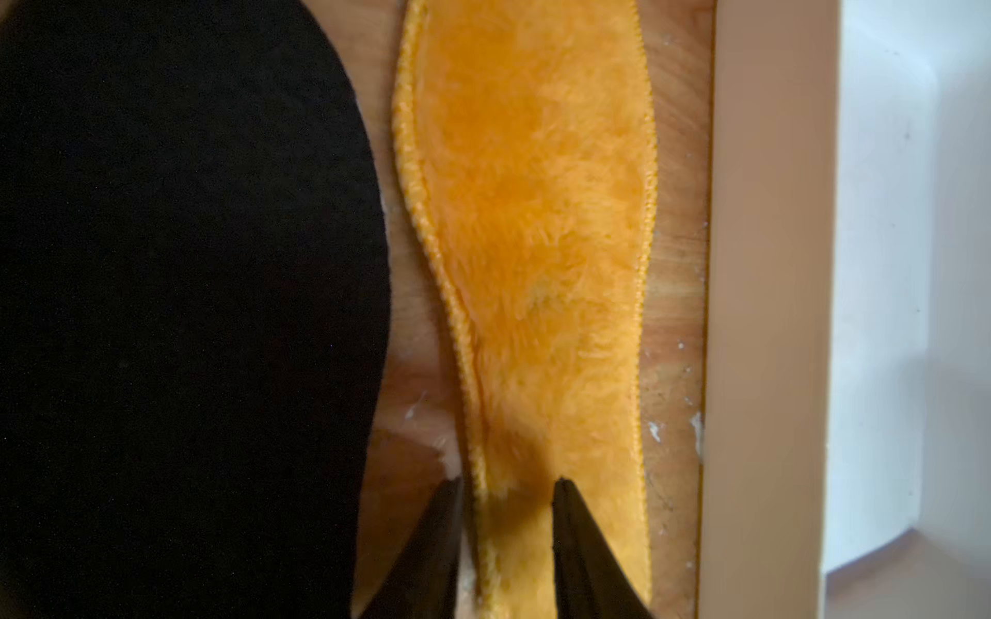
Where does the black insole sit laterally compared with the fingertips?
59 mm to the left.

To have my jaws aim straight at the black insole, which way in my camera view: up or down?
Up.

